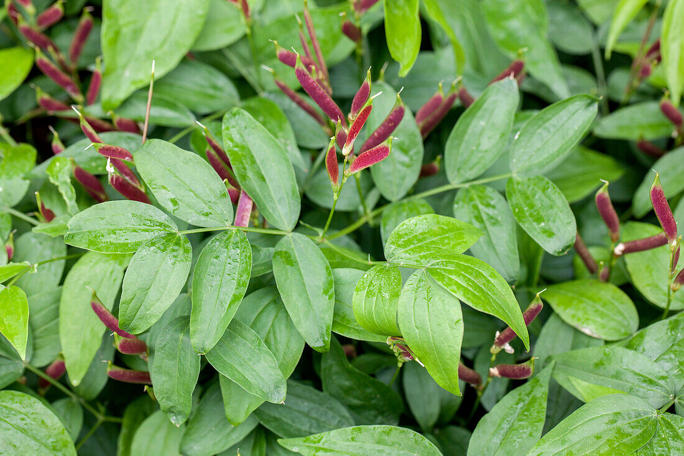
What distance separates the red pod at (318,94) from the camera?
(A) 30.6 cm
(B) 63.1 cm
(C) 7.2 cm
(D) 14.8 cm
A
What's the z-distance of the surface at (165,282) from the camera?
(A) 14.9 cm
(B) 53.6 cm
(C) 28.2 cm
C
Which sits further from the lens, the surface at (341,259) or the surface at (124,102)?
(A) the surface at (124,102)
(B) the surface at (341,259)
A
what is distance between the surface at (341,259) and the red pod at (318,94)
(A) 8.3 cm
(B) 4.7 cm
A
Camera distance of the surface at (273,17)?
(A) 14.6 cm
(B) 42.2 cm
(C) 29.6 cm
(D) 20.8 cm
B
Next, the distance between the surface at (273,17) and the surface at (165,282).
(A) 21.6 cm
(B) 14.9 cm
A
